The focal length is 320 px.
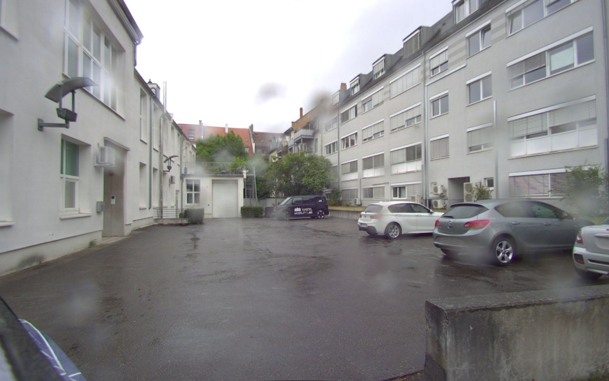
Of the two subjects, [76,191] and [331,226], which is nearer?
[76,191]

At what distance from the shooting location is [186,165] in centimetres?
3443

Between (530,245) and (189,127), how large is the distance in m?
76.0

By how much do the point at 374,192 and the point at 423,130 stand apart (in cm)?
880

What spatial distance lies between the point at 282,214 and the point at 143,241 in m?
14.1

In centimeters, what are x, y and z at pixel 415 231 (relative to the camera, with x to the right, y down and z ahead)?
(450, 160, 1237)

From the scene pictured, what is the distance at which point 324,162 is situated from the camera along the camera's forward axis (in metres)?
38.1

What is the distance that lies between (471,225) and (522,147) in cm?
1331

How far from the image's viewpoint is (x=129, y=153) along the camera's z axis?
1342 centimetres

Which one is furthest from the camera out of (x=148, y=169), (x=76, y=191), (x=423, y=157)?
(x=423, y=157)

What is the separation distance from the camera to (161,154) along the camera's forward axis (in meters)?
21.0

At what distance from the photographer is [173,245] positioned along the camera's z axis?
10.9 meters

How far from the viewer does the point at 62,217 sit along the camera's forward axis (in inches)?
320

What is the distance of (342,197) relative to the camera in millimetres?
38688

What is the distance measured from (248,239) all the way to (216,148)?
4903 cm

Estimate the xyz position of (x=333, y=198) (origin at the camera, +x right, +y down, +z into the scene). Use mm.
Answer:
(3861, 960, 35844)

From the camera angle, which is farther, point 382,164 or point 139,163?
point 382,164

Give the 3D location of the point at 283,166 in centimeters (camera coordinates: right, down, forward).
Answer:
(-190, -260, 3748)

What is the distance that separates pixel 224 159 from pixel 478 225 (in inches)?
2221

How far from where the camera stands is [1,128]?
6.32 meters

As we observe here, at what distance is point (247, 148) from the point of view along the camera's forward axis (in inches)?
2901

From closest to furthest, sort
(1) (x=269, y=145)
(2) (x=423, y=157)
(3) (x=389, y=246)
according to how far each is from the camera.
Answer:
(3) (x=389, y=246) → (2) (x=423, y=157) → (1) (x=269, y=145)

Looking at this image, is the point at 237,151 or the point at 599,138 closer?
the point at 599,138
